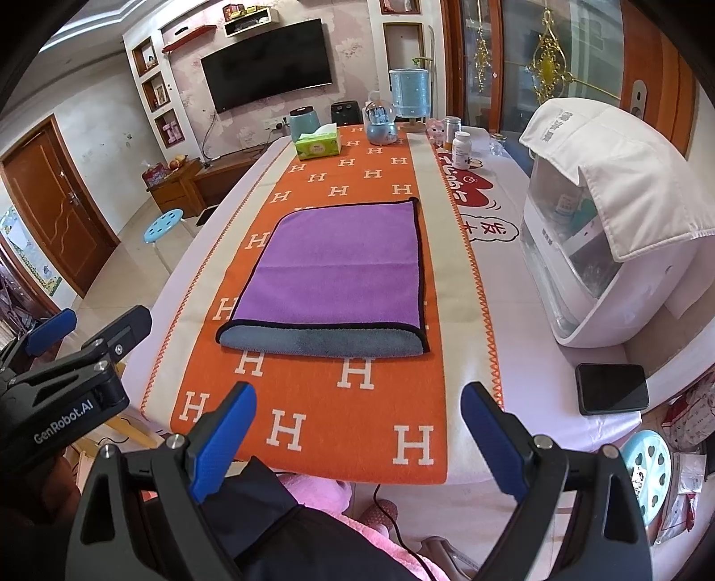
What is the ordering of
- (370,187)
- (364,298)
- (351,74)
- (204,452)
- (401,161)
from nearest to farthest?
(204,452) → (364,298) → (370,187) → (401,161) → (351,74)

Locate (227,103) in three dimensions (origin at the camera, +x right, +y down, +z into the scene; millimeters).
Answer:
(-1169, -1817, 1708)

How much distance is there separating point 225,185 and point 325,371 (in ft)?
7.97

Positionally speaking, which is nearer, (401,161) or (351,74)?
(401,161)

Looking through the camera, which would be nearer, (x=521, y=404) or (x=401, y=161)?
(x=521, y=404)

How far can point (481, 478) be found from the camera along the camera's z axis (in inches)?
9.33

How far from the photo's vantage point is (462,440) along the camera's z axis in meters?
0.26

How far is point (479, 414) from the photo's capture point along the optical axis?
0.299 ft

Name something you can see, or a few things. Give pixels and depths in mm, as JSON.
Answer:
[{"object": "white tablecloth", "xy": [505, 277], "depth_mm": 393}, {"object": "orange runner", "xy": [313, 402], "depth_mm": 312}]

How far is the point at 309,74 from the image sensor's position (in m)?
1.56

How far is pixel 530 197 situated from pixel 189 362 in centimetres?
58.7

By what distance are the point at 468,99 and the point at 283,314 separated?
1653 millimetres

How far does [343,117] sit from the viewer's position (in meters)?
1.75

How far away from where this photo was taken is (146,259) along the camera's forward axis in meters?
1.97

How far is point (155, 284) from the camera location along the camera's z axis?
5.652 ft

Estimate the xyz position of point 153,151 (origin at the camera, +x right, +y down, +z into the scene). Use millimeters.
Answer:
(-2320, -1767, 2046)

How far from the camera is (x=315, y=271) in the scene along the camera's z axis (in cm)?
44.1

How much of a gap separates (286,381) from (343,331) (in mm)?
98
